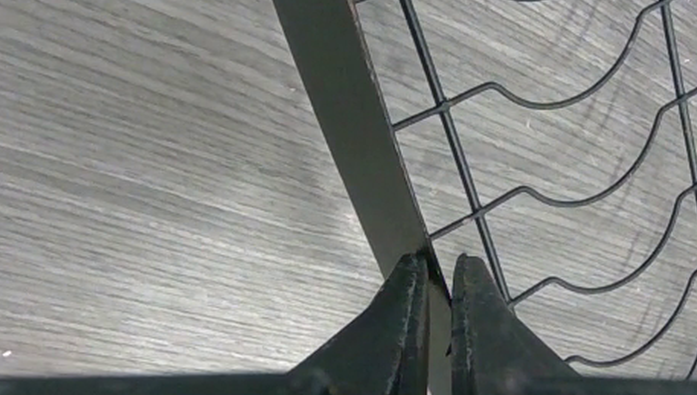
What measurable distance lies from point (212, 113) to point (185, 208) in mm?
28

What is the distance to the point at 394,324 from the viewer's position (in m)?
0.098

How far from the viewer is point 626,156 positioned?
24.3 cm

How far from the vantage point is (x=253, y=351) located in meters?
0.211

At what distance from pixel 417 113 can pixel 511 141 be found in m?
0.038

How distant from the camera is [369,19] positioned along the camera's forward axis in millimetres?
196

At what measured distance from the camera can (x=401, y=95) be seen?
0.674 feet

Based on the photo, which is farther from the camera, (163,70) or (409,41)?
(409,41)

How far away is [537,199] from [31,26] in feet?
0.535

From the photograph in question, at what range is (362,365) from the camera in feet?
0.273

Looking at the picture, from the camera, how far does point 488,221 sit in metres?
0.229

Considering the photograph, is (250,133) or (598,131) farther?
(598,131)

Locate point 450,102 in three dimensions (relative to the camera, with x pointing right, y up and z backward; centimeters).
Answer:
(3.4, 3.1, -21.1)

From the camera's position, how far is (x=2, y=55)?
0.169 meters

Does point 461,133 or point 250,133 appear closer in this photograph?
point 250,133

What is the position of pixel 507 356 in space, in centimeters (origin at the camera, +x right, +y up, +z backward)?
(2.1, -2.1, -8.4)

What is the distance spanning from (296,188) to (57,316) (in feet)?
0.237
